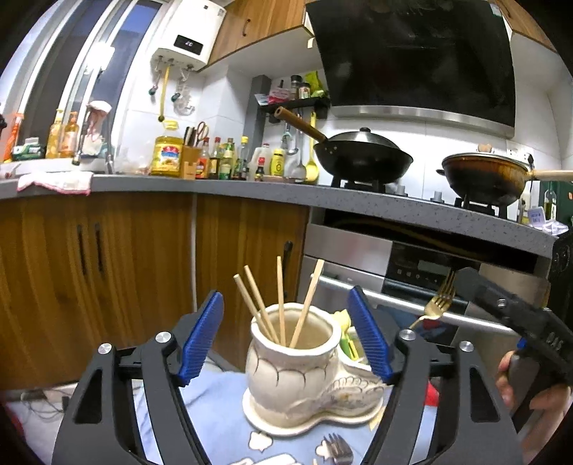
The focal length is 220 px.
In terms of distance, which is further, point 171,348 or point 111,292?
point 111,292

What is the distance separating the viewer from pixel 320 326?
0.215m

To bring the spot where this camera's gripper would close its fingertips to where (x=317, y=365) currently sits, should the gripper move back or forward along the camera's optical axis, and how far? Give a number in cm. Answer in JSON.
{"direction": "forward", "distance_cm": 3.5}

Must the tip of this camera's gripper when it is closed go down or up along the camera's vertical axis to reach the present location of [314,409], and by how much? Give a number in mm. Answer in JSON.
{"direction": "down", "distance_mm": 144}

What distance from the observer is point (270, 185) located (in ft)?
1.708

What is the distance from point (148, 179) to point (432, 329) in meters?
0.874

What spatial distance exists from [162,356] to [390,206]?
39.5 centimetres

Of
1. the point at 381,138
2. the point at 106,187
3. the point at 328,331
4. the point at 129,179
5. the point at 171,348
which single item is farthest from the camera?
the point at 381,138

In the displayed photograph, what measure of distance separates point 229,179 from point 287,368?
3.522 ft

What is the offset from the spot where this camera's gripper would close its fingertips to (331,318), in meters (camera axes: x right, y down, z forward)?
(0.045, 0.048, 0.078)

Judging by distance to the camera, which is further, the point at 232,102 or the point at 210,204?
the point at 232,102

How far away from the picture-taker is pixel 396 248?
39.5 cm

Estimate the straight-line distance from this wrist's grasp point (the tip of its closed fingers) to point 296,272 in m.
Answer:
0.408

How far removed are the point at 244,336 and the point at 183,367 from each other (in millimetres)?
694

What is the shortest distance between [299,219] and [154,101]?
45.14 inches

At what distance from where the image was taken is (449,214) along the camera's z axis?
0.994ft

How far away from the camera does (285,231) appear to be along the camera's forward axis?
54.4cm

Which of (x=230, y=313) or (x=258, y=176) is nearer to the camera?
(x=230, y=313)

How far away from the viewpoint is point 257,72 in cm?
109.0

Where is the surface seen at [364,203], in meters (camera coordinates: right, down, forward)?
(0.146, -0.061, 0.396)

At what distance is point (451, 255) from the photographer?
33.0 centimetres

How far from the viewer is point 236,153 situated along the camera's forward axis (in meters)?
1.123

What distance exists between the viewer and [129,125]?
2.825ft

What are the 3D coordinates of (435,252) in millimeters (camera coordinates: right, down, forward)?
(282, 31, 349)

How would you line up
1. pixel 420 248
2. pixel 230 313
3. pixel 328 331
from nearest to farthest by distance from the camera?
pixel 328 331 < pixel 420 248 < pixel 230 313

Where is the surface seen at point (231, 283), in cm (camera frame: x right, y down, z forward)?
(-17.7, 15.3, 68.4)

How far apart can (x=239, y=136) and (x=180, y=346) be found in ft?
4.394
